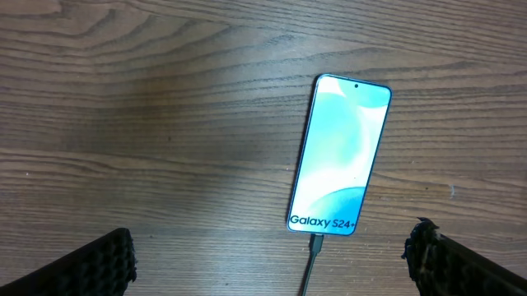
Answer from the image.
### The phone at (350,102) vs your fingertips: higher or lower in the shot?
higher

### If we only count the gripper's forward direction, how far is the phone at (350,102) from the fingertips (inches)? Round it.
7 inches

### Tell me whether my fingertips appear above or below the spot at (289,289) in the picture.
above

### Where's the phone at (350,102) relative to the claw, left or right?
right

